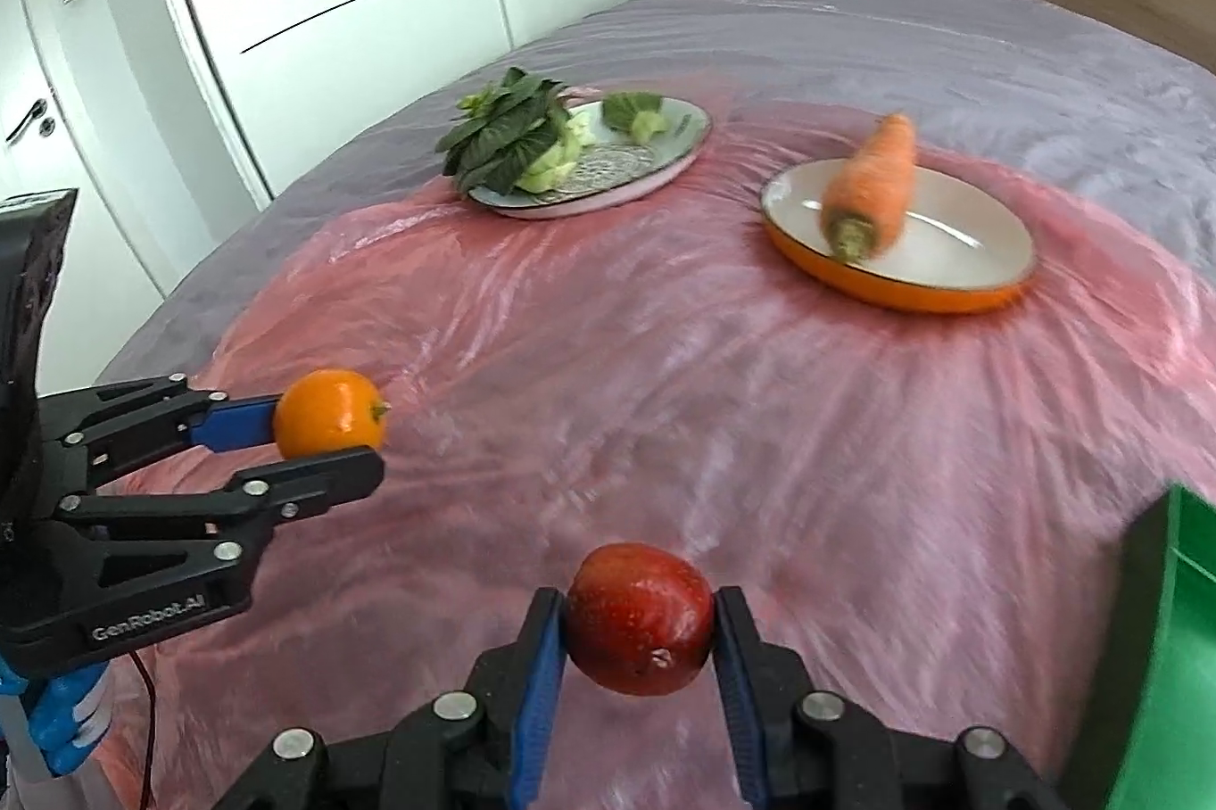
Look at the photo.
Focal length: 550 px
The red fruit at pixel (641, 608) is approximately three centimetres in width.
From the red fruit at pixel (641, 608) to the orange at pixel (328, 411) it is twelve centimetres.
